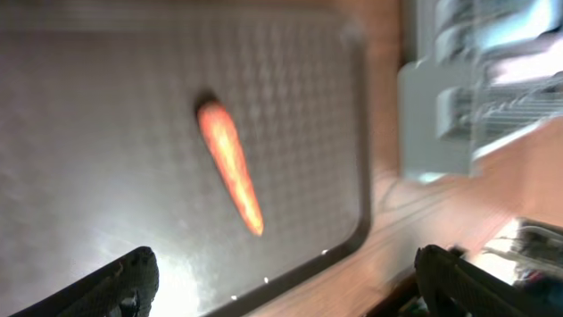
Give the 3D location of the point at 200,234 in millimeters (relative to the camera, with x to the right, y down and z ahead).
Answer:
(-76, 71, 273)

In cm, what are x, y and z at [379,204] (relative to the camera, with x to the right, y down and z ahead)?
(14.4, 6.7, 42.1)

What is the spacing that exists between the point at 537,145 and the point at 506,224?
241 mm

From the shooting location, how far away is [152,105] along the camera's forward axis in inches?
9.23

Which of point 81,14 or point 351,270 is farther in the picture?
point 351,270

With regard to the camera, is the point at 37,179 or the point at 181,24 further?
the point at 181,24

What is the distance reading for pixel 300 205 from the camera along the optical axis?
336 mm

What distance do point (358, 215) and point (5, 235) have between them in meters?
0.355

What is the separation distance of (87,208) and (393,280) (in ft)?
1.463

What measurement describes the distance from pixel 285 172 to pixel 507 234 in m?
0.745

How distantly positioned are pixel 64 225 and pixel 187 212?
0.296ft

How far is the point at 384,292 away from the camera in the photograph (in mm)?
460

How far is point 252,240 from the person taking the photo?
12.04 inches

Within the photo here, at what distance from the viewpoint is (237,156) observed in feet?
0.839

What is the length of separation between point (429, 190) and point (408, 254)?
116 millimetres

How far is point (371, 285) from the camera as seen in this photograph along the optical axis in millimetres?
437

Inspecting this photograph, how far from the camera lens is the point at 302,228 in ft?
1.129

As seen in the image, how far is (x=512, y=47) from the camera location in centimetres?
46.8

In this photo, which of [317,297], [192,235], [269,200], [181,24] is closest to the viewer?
[181,24]

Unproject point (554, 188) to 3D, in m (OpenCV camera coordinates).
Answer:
(0.875, 0.097, 0.907)

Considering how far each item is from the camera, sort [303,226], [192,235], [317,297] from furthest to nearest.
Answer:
[317,297] → [303,226] → [192,235]

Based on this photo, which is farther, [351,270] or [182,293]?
[351,270]

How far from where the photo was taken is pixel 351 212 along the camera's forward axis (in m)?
0.387
